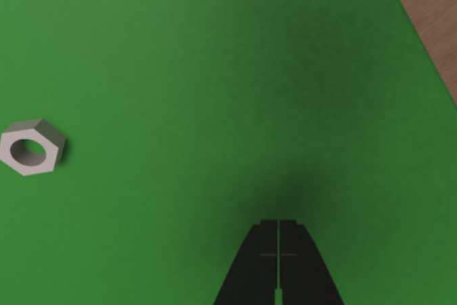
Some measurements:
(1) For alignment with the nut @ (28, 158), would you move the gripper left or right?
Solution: left
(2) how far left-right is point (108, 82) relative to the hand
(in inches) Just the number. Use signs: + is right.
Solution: -2.7
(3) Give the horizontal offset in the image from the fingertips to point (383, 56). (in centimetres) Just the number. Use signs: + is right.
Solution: 4.8
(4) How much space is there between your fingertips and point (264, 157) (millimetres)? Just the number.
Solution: 67
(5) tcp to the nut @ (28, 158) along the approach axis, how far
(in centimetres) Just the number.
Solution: 4.3
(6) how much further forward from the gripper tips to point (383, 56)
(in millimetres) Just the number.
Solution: 78
